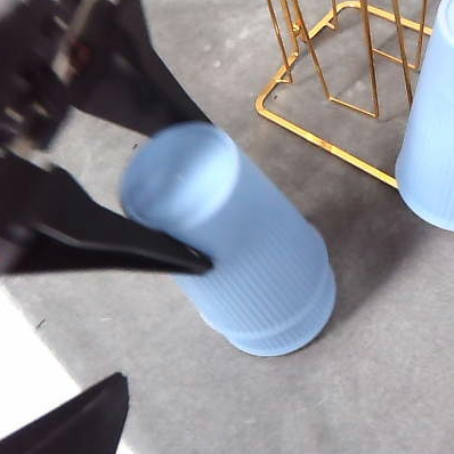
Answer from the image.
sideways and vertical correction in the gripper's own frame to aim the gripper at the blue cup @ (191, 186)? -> 44 mm left; 25 mm up
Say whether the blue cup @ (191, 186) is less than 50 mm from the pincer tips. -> No
